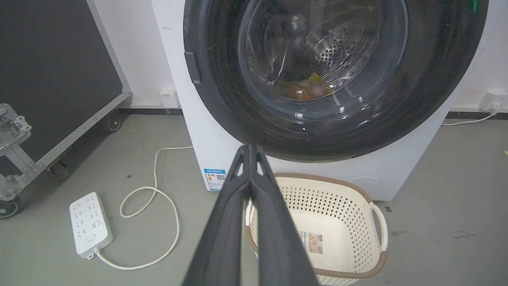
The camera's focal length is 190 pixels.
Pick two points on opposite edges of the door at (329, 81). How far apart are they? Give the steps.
Physical size ~ 48.3 cm
Edge pixels: (192, 81), (459, 81)
Size in pixels = 459 - 192 = 267 px
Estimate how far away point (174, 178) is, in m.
0.780
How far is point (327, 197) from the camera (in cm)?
57.1
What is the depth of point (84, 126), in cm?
84.1
